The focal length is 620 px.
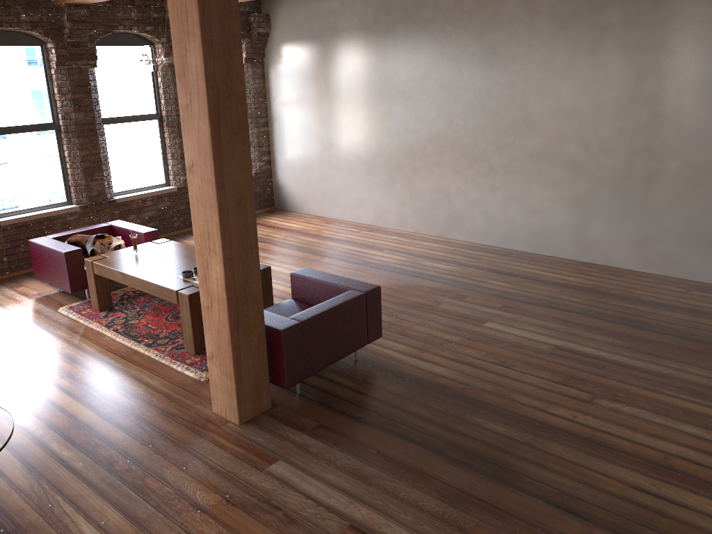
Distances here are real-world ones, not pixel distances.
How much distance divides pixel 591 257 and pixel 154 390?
4994 mm

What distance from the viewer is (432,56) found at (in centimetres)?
786

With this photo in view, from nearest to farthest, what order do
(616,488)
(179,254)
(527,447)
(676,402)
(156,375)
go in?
(616,488) → (527,447) → (676,402) → (156,375) → (179,254)

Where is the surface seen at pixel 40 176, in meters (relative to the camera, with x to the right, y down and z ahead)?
(-3.93, -0.78, 7.68)

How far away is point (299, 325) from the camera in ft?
13.9

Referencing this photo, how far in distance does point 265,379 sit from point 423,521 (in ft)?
4.94

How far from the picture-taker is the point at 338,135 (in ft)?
30.2

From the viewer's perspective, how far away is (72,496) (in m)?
3.49

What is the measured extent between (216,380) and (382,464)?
50.0 inches

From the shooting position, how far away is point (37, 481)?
11.9ft

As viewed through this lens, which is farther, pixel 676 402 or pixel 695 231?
pixel 695 231

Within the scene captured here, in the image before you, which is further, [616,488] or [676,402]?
[676,402]

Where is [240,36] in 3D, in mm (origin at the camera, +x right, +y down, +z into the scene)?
(-685, -1196, 3646)

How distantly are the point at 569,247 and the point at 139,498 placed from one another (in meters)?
5.50

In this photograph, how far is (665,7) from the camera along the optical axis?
238 inches

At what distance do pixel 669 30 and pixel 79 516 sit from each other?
641 cm

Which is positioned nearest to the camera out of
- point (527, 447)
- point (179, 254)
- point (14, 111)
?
point (527, 447)

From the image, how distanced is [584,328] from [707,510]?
230 cm

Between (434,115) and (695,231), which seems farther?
(434,115)

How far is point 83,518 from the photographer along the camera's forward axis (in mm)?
3306

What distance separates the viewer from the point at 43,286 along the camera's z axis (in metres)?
7.03

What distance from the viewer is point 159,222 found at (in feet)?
29.1

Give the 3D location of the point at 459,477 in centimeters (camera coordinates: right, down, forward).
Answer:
(59, 136, 352)
